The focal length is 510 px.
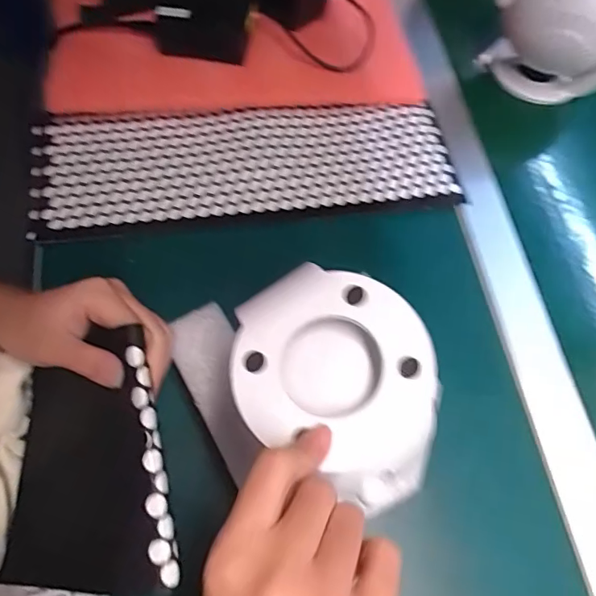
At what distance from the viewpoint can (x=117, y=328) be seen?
27.9cm

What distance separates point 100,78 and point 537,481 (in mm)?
507

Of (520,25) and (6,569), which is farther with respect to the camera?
(520,25)

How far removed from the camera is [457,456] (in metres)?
0.444

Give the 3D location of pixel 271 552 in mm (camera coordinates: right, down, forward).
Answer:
(-9, 88, 175)

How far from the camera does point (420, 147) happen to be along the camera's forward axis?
0.451 metres

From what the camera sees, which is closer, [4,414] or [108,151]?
[4,414]

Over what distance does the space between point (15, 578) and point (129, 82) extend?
1.257ft

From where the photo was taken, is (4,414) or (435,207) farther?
(435,207)

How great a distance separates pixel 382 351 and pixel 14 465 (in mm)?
242

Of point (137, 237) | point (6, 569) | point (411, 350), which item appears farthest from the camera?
point (137, 237)

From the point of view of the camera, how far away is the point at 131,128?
449 millimetres

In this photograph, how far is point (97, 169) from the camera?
1.408 feet

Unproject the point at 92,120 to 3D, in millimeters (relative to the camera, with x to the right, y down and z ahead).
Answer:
(-180, -156, 443)

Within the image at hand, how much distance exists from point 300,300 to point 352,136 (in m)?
0.255

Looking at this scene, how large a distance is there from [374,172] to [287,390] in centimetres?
26.7

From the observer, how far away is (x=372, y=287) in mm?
246

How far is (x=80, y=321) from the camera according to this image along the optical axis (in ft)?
0.941

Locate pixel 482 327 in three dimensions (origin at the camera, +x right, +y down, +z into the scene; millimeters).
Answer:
(147, 23, 403)

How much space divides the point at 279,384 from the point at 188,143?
28.9 cm

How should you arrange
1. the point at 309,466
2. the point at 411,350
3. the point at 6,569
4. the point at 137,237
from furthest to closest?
1. the point at 137,237
2. the point at 6,569
3. the point at 411,350
4. the point at 309,466

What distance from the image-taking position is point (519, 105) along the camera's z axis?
0.516 meters

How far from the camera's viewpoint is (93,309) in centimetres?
28.9
